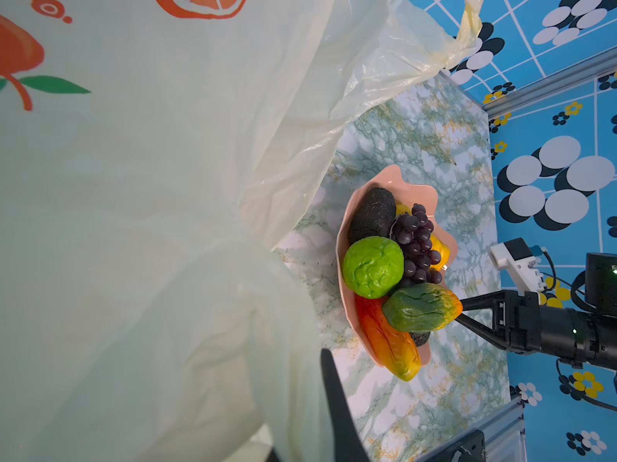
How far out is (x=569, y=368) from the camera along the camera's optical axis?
58.2cm

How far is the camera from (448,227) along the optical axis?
536mm

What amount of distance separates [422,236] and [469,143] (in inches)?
17.82

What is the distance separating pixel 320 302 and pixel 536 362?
63.9cm

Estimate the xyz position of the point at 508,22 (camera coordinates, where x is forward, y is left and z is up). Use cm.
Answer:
(48.5, -40.2, 39.5)

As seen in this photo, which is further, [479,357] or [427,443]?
[479,357]

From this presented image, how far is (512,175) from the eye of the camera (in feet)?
2.264

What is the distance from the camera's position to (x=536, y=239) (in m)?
0.642

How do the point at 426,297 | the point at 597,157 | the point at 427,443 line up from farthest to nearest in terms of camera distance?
1. the point at 597,157
2. the point at 427,443
3. the point at 426,297

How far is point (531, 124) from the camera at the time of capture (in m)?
0.661

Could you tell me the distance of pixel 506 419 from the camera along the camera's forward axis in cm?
59.8

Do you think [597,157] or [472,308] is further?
[597,157]

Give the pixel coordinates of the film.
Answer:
(130, 239)

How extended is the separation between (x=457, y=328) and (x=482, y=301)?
0.192 meters

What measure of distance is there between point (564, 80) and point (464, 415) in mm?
754

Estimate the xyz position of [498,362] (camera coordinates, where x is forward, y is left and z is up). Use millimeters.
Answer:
(607, -441, -285)

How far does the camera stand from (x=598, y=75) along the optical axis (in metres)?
0.552

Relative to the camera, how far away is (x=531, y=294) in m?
0.318
